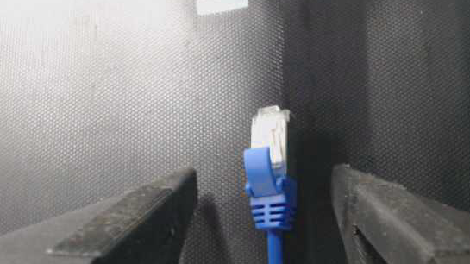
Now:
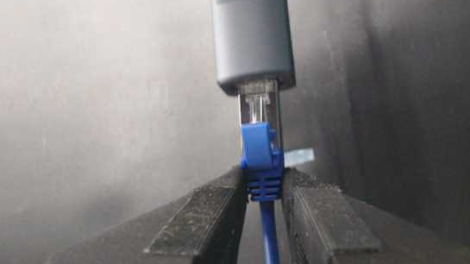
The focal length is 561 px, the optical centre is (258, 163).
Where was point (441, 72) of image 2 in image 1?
out of view
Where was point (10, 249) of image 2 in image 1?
out of view
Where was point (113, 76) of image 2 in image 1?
out of view
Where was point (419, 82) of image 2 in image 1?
out of view
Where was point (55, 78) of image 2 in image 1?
out of view
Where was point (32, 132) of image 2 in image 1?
out of view
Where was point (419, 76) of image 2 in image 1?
out of view
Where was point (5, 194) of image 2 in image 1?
out of view
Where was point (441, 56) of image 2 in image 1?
out of view
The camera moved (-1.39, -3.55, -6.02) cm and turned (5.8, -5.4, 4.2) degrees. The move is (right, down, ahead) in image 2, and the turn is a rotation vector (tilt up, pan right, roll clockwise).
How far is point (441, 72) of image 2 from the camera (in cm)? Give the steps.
Match in image 1: out of view, so can't triangulate
Depth by eye ≈ 23.7 cm
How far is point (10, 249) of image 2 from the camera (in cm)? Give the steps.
Match in image 1: out of view, so can't triangulate
Depth by eye ≈ 25.6 cm
